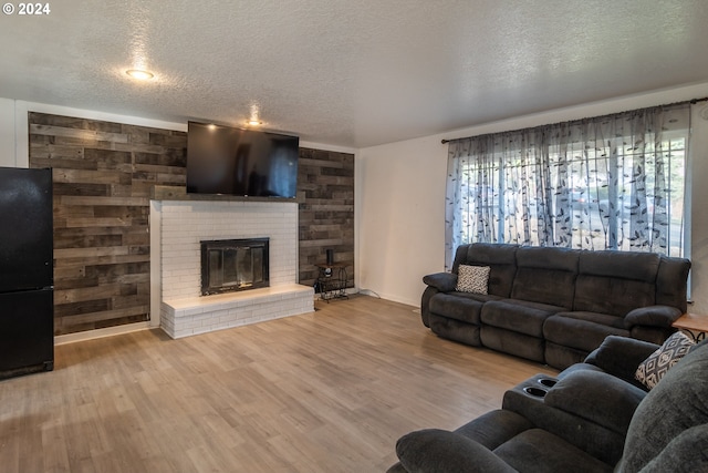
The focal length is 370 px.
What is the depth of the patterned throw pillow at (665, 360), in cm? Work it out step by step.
Edges: (687, 334), (639, 383)
True span ≈ 33.7 cm
Apparent span = √((687 − 639)² + (383 − 334)²) = 69 px
Depth = focal length × true span ÷ apparent span = 370 × 33.7 ÷ 69 = 180.7 cm
